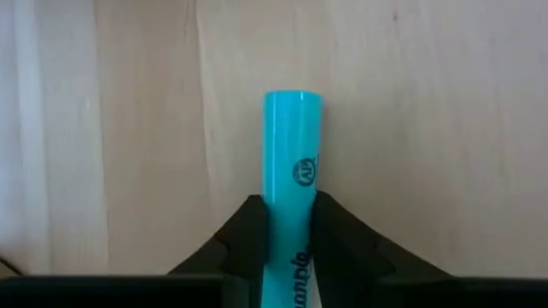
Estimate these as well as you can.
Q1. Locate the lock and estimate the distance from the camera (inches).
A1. I can't tell, because I don't see any lock.

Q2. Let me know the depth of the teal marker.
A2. 3.6 inches.

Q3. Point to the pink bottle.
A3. This image doesn't seem to have a pink bottle in it.

